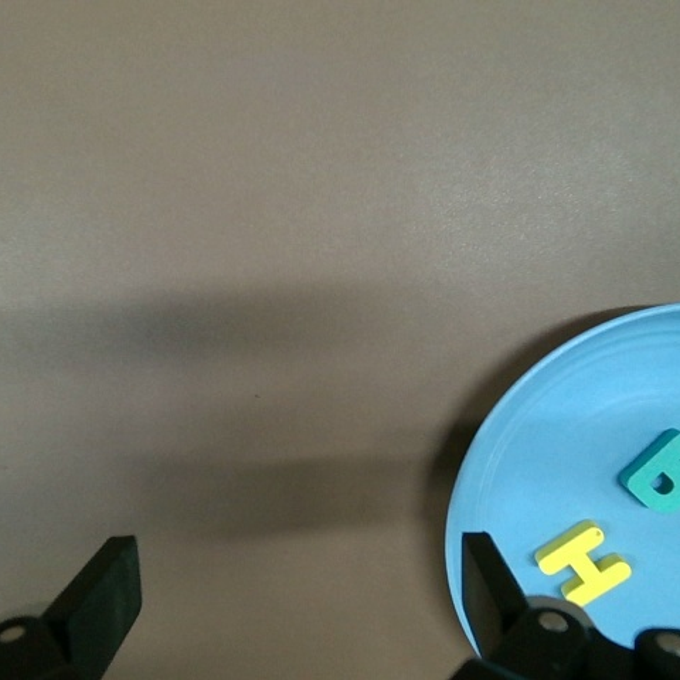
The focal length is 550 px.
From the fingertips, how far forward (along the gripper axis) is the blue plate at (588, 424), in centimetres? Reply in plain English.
In the pointing direction, the distance still to close between the jaws and the blue plate at (588, 424) is 7.3 centimetres.
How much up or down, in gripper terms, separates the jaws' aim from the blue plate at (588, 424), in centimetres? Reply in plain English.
Looking through the wrist camera, the vertical separation between the gripper's forward line and the blue plate at (588, 424) is 1.6 centimetres up.
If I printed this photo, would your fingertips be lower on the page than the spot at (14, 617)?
No.
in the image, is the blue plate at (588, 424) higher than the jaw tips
Yes.
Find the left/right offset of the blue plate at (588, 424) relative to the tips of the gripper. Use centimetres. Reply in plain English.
Seen from the wrist camera, the blue plate at (588, 424) is offset from the fingertips by 12.0 centimetres right.
